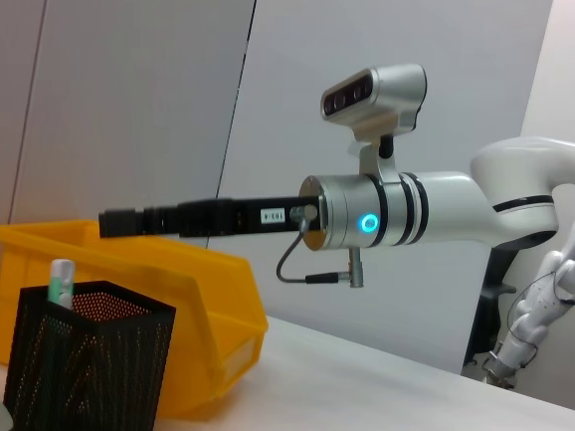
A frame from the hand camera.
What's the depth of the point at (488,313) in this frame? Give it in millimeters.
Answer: 2348 mm
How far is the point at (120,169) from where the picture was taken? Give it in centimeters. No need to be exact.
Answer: 68 cm
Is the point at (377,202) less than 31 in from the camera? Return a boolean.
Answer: true
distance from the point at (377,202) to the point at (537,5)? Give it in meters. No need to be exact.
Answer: 0.48 m
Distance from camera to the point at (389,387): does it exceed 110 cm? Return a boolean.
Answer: false
